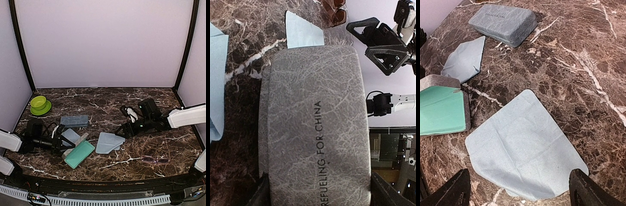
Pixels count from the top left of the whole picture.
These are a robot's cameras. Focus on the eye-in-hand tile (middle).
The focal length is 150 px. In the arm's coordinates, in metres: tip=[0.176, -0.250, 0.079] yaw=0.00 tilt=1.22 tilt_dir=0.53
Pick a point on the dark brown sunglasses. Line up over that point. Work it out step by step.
Dark brown sunglasses: at (337, 12)
Spot straight below the gripper: (321, 181)
Gap right in the image ~ 0.241 m
Gap up in the image ~ 0.324 m
Image right, in the arm's axes = (cos(yaw), sin(yaw)) = (cos(0.00), sin(0.00)) = (1.000, 0.000)
Image up, in the arm's axes = (-sin(yaw), cos(yaw)) = (0.000, 1.000)
Move = gap right * image right + gap up * image up = 0.241 * (1.000, 0.000) + 0.324 * (0.000, 1.000) = (0.241, 0.324) m
New position = tip + move = (0.176, -0.250) + (0.241, 0.324) = (0.417, 0.074) m
Distance to move = sqrt(0.241**2 + 0.324**2) = 0.404 m
Lined up before moving (within 0.02 m)? 0.404 >= 0.02, so no
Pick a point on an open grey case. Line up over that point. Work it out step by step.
Open grey case: at (317, 128)
Spot straight below the gripper: (321, 181)
Gap right in the image ~ -0.006 m
Gap up in the image ~ 0.038 m
Image right, in the arm's axes = (cos(yaw), sin(yaw)) = (cos(0.00), sin(0.00)) = (1.000, 0.000)
Image up, in the arm's axes = (-sin(yaw), cos(yaw)) = (0.000, 1.000)
Move = gap right * image right + gap up * image up = -0.006 * (1.000, 0.000) + 0.038 * (0.000, 1.000) = (-0.006, 0.038) m
New position = tip + move = (0.176, -0.250) + (-0.006, 0.038) = (0.170, -0.212) m
Distance to move = sqrt((-0.006)**2 + 0.038**2) = 0.038 m
Lined up before moving (within 0.02 m)? 0.038 >= 0.02, so no
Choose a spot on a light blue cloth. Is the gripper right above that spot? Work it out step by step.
Light blue cloth: at (304, 30)
Spot straight below the gripper: (321, 181)
Gap right in the image ~ 0.097 m (as if seen from straight overhead; perspective puts the point's pixel left of the landing spot)
Gap up in the image ~ 0.183 m
Image right, in the arm's axes = (cos(yaw), sin(yaw)) = (cos(0.00), sin(0.00)) = (1.000, 0.000)
Image up, in the arm's axes = (-sin(yaw), cos(yaw)) = (0.000, 1.000)
Move = gap right * image right + gap up * image up = 0.097 * (1.000, 0.000) + 0.183 * (0.000, 1.000) = (0.097, 0.183) m
New position = tip + move = (0.176, -0.250) + (0.097, 0.183) = (0.273, -0.067) m
Distance to move = sqrt(0.097**2 + 0.183**2) = 0.207 m
Lined up (within 0.02 m)? 0.207 >= 0.02, so no
